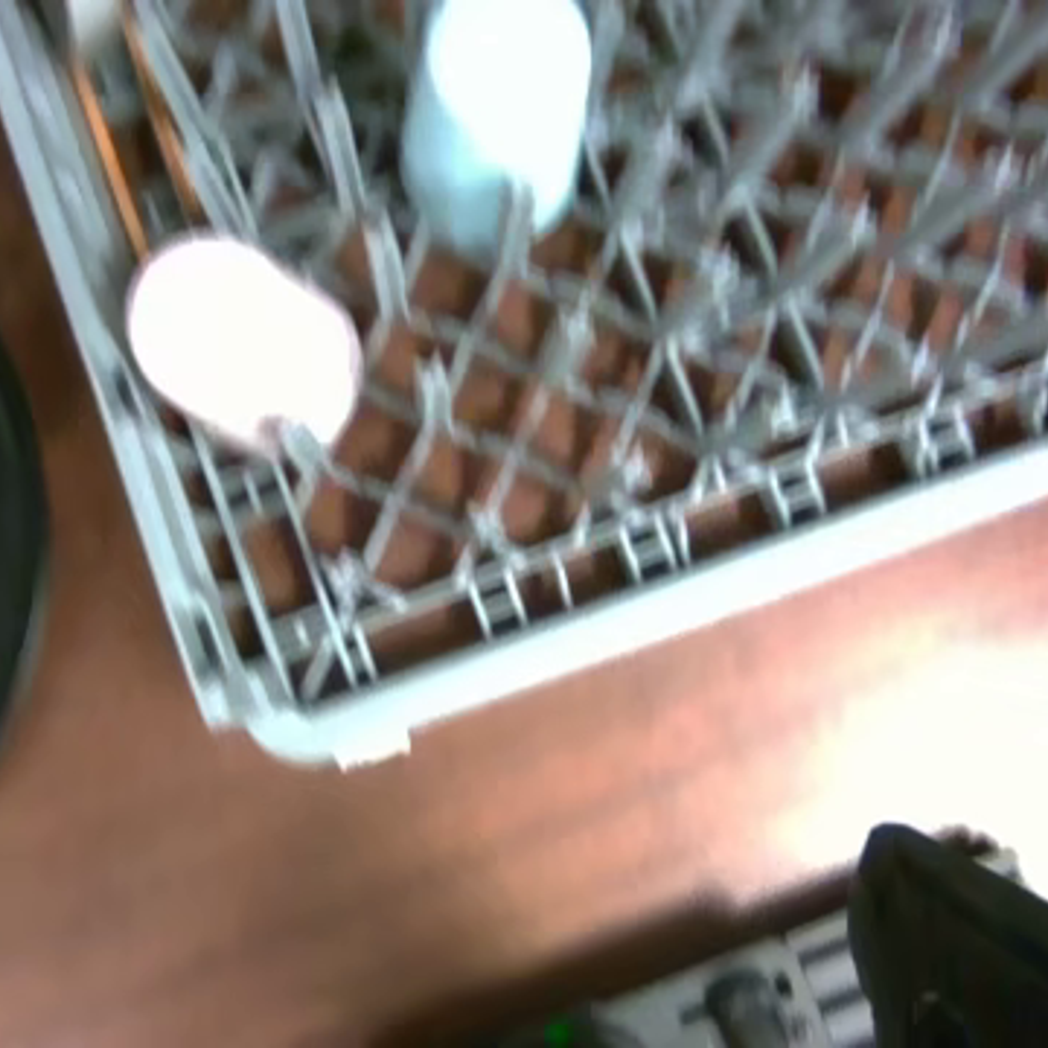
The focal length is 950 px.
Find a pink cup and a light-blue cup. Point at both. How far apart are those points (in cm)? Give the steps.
Pink cup: at (245, 330), depth ≈ 32.1 cm
Light-blue cup: at (502, 106), depth ≈ 31.9 cm
Gap across the image ≈ 11.5 cm
Depth gap = 32.1 − 31.9 = 0.2 cm
Total distance = √(gap across the image² + depth gap²) = √(11.5² + 0.2²) = 11.5 cm
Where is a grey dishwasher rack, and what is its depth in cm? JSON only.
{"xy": [321, 685], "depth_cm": 39.9}
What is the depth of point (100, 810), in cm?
41.3
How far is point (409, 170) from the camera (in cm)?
38.4
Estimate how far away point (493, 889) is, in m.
0.406
